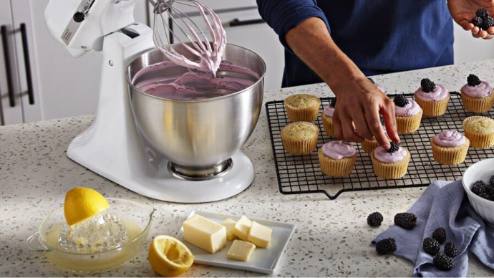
<question>Under 3 m from the camera, the white stand mixer at (120, 40)?</question>
<answer>Yep</answer>
<question>Give me the range from the camera to the stainless steel mixing bowl at (197, 120). Tell me briefly.</question>
<answer>1.77 m from the camera.</answer>
<question>does the camera sit more than 2.8 m from the white square plate at (258, 256)</question>
<answer>Nope</answer>
<question>please estimate depth for the surface at (215, 190)
Tell me briefly.</question>
<answer>Roughly 1.83 m.</answer>
<question>Depth reading at the surface at (441, 189)? Tell me briefly.</question>
<answer>It's 1.81 m away.</answer>
